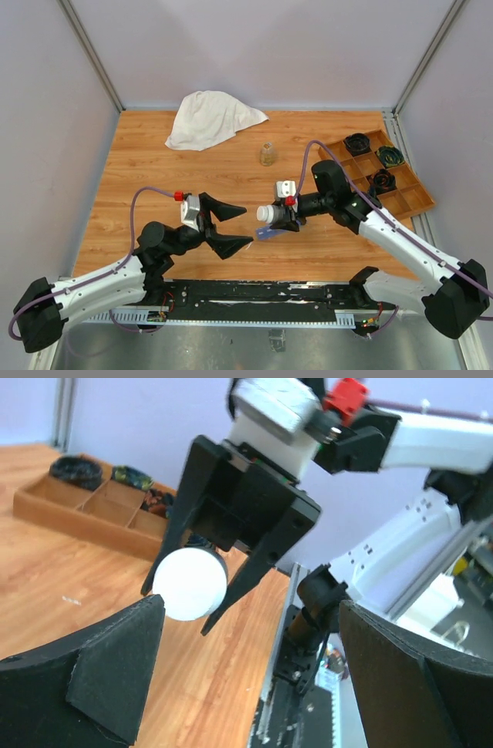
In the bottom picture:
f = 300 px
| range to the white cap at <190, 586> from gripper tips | 49 mm |
